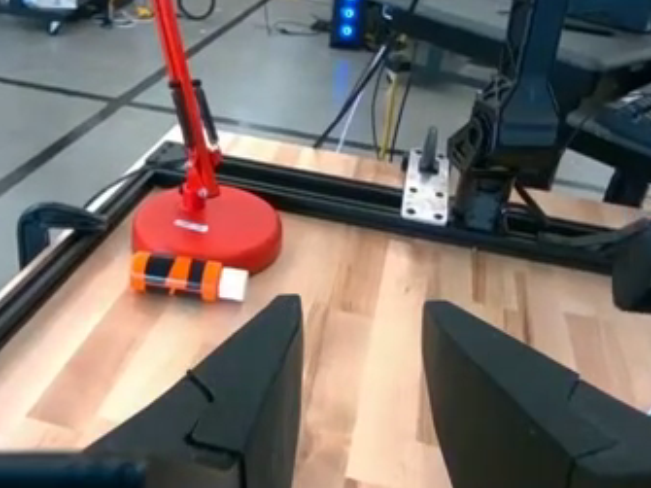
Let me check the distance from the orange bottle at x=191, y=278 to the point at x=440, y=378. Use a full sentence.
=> The Euclidean distance from the orange bottle at x=191, y=278 to the point at x=440, y=378 measures 45.8 centimetres.
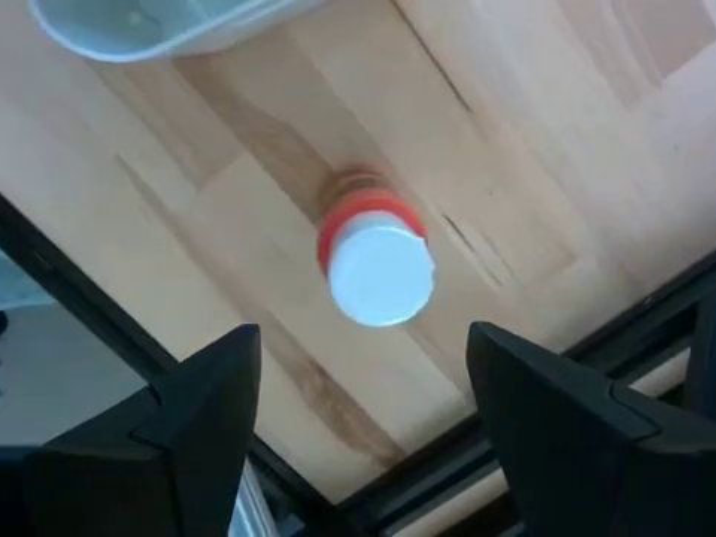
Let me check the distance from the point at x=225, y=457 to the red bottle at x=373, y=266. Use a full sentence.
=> The Euclidean distance from the point at x=225, y=457 to the red bottle at x=373, y=266 measures 5.8 centimetres.
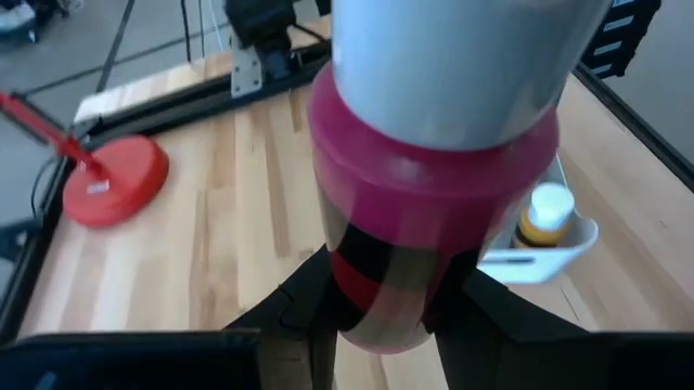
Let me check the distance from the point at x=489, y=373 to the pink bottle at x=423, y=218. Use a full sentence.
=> The Euclidean distance from the point at x=489, y=373 to the pink bottle at x=423, y=218 measures 3.5 centimetres.
